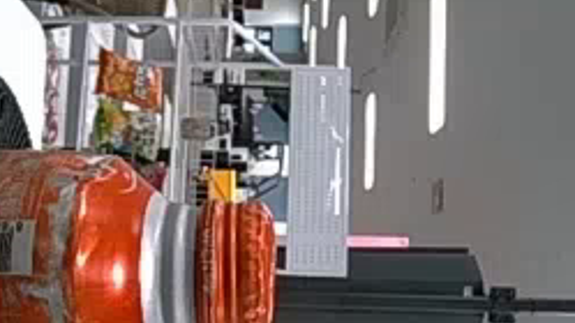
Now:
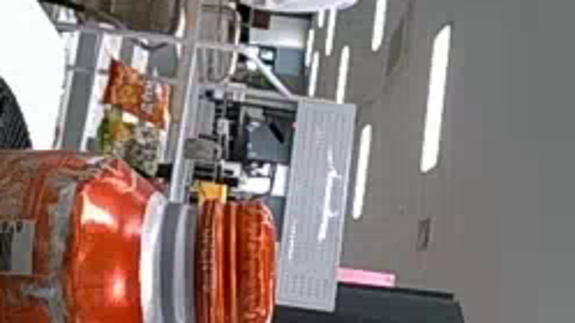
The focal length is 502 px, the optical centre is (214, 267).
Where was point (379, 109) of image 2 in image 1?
[381, 76]
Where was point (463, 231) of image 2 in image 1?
[476, 189]
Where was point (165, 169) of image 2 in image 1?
[164, 153]
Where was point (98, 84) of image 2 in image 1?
[89, 74]
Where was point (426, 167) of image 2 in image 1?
[434, 128]
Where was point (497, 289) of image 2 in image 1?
[516, 243]
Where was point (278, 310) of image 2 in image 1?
[290, 281]
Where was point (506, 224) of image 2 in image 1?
[520, 176]
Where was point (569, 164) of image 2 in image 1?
out of view
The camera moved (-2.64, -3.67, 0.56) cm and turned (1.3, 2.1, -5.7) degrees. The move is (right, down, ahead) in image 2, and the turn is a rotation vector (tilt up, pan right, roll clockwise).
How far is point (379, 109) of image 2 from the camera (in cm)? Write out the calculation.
Match in image 1: (381, 76)
Lens distortion: small
Without the rotation = (381, 76) rotated by (-1.3, -2.1, 5.7) degrees = (377, 107)
Disparity in x = 377 − 379 = -2 px, too small to triangulate
Estimated depth ≈ 611.2 cm
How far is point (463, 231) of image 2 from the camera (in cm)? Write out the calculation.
Match in image 1: (476, 189)
Lens distortion: small
Without the rotation = (476, 189) rotated by (-1.3, -2.1, 5.7) degrees = (458, 227)
Disparity in x = 458 − 463 = -5 px, too small to triangulate
Estimated depth ≈ 354.0 cm
